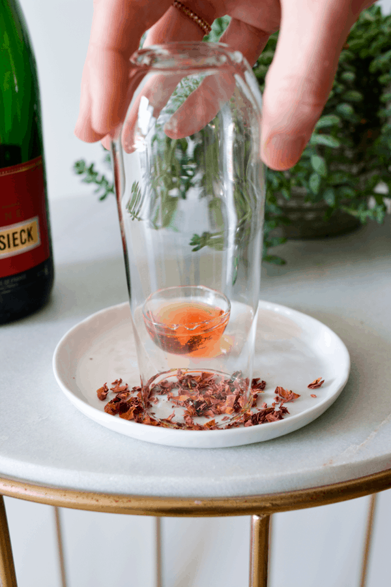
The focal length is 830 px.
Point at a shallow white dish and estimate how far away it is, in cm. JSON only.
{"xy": [274, 364], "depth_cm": 36.3}
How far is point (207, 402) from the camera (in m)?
0.331
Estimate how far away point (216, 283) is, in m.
0.369
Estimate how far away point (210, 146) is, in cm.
34.1
